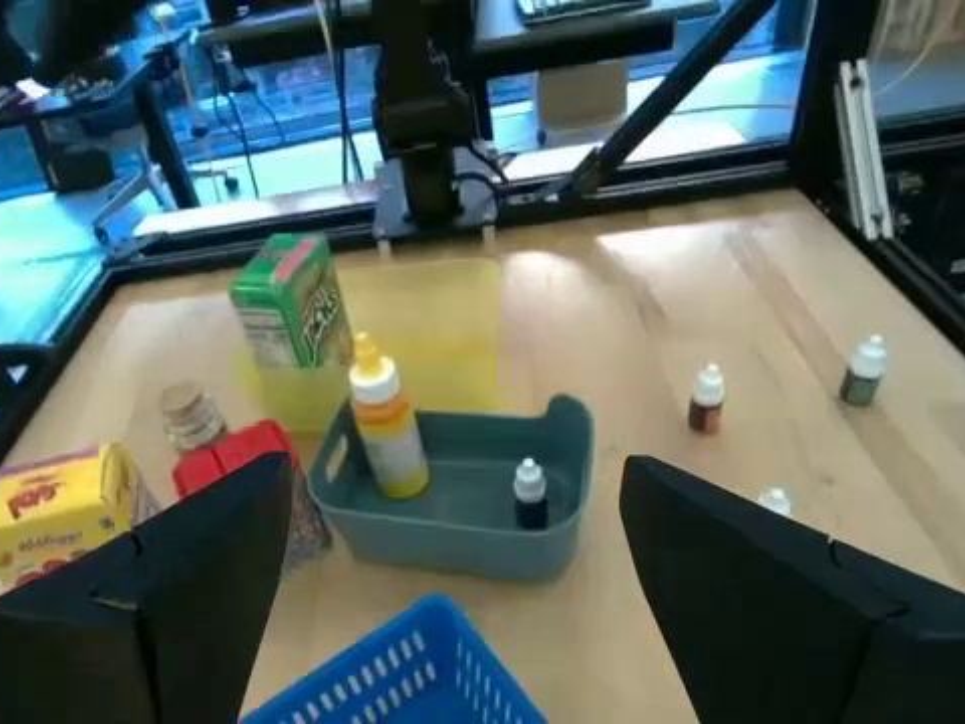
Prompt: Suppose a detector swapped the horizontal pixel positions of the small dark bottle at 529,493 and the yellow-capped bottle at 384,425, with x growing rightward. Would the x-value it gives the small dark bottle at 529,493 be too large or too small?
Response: too small

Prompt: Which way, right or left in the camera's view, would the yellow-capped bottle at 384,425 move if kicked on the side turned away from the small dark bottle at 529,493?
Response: right

